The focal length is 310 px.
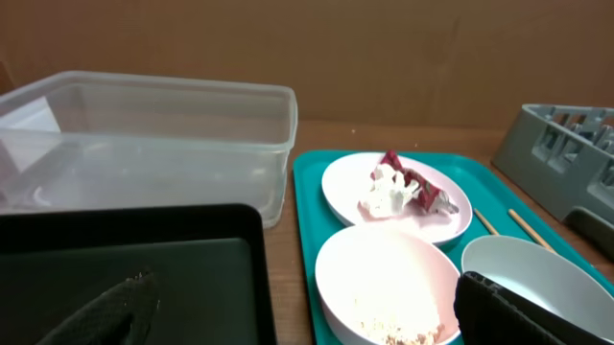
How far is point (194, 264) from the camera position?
296 millimetres

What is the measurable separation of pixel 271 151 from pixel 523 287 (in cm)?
27.7

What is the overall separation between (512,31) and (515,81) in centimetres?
10.3

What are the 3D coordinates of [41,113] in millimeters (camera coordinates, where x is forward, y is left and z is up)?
(369, 318, 72)

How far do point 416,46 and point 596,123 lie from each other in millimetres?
326

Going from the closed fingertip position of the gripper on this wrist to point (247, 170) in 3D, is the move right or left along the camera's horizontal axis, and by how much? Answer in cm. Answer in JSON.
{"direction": "left", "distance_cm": 5.8}

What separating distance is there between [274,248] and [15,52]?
1.832 feet

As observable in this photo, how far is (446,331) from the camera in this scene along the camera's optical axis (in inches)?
9.41

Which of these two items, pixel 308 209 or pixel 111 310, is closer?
pixel 111 310

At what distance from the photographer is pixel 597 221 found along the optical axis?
367 millimetres

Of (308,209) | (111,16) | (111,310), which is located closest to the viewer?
(111,310)

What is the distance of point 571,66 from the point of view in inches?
23.94

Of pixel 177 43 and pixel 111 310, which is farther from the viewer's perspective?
pixel 177 43

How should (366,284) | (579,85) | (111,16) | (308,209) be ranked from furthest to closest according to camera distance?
(579,85), (111,16), (308,209), (366,284)

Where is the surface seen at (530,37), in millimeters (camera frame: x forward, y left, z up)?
(569, -410, 251)

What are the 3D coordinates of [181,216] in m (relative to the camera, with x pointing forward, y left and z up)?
(0.305, 0.124, -0.042)

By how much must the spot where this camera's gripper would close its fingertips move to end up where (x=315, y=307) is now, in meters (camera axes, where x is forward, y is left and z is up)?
(0.166, -0.007, -0.078)

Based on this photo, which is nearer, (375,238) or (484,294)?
(484,294)

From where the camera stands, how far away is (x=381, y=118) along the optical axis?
633mm

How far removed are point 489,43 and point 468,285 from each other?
621 mm

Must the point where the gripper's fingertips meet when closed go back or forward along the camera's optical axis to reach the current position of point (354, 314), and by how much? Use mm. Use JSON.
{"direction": "forward", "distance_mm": 158}

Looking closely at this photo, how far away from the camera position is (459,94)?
0.619 m

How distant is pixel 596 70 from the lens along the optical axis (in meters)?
0.618

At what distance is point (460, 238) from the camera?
35.9 centimetres

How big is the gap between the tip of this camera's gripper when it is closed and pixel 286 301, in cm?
19.8

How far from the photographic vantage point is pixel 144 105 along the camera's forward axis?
432 mm

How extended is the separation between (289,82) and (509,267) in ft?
1.459
